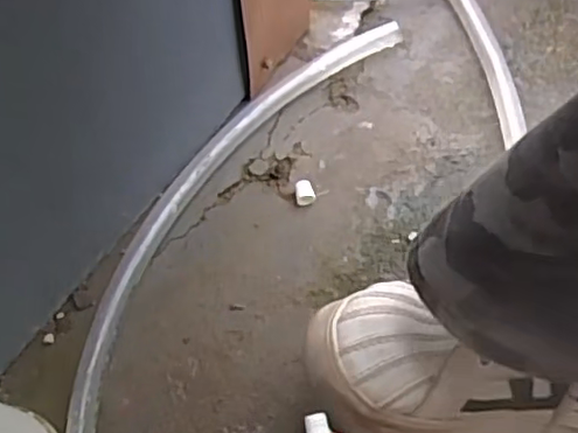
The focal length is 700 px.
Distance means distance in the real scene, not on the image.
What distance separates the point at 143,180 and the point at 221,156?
0.249ft

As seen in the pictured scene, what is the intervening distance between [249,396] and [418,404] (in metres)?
0.17

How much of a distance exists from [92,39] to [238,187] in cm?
18.6

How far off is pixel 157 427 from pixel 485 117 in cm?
41.8

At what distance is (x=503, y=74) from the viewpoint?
27.98 inches

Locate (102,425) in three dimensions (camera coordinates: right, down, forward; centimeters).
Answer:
(-14.7, 16.4, 55.1)

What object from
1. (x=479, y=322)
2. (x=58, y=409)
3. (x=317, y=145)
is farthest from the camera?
(x=317, y=145)

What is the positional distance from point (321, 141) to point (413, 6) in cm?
19.9

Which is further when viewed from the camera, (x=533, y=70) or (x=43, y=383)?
(x=533, y=70)

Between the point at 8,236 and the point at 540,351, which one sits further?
the point at 8,236

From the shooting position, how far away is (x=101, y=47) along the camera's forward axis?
1.878 feet

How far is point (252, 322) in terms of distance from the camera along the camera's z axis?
0.60m

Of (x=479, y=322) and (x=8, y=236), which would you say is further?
(x=8, y=236)

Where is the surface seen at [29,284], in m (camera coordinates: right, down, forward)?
(-0.223, 0.058, 0.600)

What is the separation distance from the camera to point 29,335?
59.2 centimetres

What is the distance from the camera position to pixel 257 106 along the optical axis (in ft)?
2.22

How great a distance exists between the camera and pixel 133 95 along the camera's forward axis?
0.60m

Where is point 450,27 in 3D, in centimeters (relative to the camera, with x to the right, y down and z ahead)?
(16.9, -19.8, 73.8)

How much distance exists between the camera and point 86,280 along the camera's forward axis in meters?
0.61

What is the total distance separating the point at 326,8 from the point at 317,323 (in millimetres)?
410

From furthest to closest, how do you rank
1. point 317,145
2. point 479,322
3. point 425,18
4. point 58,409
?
point 425,18 > point 317,145 > point 58,409 > point 479,322

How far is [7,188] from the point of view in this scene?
1.948 ft

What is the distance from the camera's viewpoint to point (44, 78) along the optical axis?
0.57m
